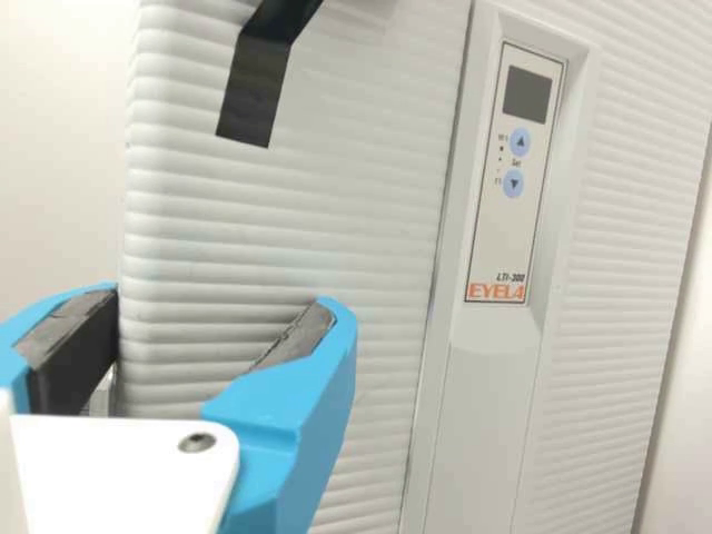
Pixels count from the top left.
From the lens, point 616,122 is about 220 millimetres away.
